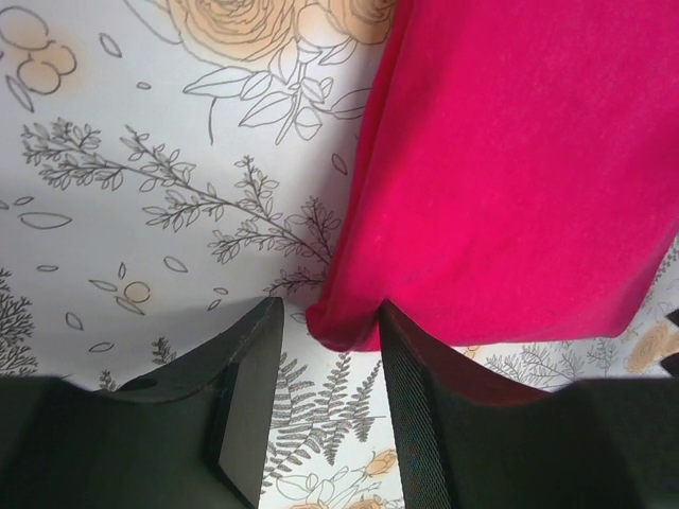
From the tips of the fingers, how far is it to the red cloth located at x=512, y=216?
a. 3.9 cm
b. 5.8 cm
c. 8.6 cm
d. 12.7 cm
c. 8.6 cm
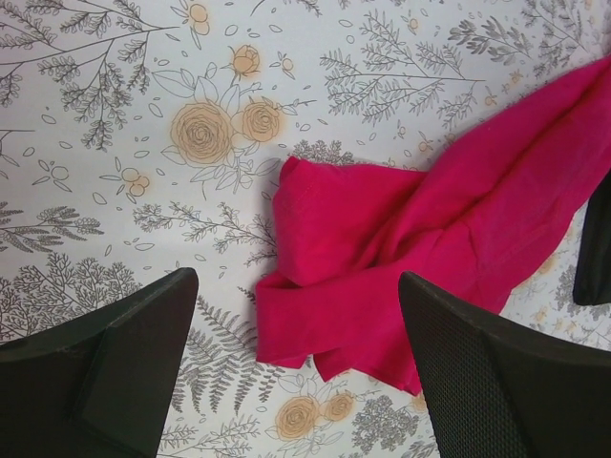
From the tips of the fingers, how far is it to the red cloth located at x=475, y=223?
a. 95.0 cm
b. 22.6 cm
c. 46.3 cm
b. 22.6 cm
